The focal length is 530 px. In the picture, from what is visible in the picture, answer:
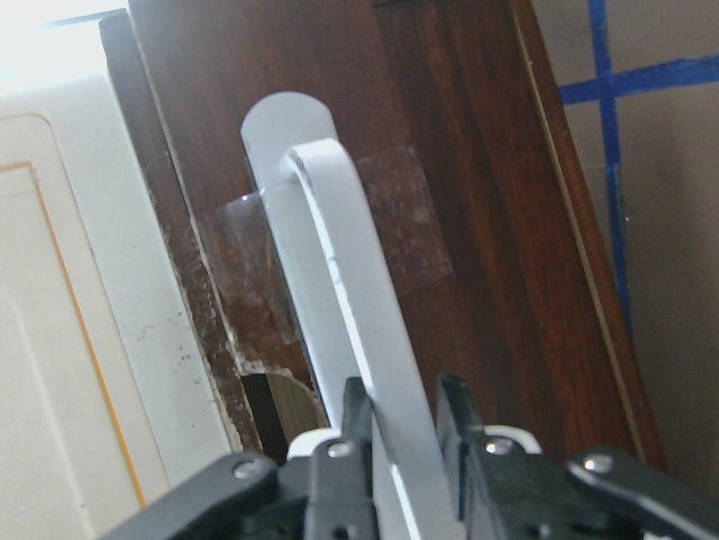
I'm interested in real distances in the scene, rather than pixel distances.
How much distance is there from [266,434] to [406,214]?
0.116m

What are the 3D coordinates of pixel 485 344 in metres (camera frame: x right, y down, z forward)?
(0.057, 0.037, 0.254)

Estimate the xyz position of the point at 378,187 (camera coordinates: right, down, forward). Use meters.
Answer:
(0.004, -0.037, 0.243)

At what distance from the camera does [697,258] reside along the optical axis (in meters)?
0.222

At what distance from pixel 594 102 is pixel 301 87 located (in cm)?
13.7

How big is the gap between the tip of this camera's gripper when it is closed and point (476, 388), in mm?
103

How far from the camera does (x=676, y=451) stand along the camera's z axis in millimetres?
266

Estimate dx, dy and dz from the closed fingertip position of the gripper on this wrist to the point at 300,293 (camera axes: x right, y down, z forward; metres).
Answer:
(-0.032, -0.031, 0.004)

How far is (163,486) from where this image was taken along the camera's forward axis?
0.221 m

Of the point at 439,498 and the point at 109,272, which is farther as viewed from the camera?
the point at 109,272

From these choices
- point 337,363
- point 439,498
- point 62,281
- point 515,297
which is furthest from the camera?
point 515,297

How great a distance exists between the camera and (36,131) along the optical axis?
0.700 feet

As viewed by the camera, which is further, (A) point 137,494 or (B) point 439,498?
(A) point 137,494

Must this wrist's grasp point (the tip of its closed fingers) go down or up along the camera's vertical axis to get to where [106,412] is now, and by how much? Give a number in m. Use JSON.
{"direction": "down", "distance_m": 0.021}

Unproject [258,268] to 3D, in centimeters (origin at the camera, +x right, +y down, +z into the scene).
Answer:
(-4.6, 0.0, 22.1)

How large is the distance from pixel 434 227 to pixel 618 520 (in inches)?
6.55

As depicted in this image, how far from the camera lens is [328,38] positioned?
0.786 ft

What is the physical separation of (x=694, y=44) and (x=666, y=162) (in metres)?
0.048

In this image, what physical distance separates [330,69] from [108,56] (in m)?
0.093

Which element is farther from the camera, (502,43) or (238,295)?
(502,43)

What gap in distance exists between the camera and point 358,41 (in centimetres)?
24.3

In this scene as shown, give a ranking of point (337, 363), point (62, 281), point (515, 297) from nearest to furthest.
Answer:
point (337, 363) → point (62, 281) → point (515, 297)

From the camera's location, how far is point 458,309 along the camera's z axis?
0.251 metres

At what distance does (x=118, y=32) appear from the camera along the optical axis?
21.7 centimetres

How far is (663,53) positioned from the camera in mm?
207

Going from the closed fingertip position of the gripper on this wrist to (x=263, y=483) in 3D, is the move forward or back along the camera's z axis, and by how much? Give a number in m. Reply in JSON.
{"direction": "back", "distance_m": 0.059}
